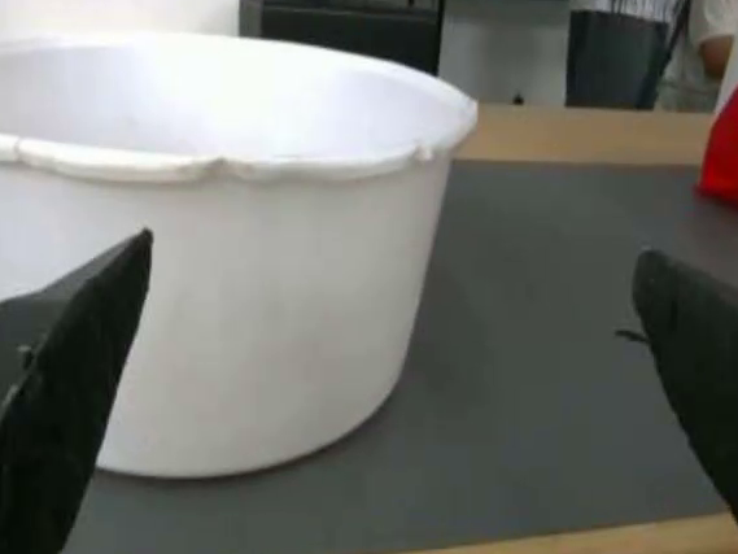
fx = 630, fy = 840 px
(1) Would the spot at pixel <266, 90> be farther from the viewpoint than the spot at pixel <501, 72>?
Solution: No
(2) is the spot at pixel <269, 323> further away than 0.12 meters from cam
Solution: Yes
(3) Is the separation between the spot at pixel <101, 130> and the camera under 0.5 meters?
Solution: Yes
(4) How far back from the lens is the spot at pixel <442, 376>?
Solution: 0.291 meters
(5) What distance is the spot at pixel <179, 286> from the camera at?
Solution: 0.185 meters
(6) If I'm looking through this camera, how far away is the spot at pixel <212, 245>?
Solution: 0.182 meters
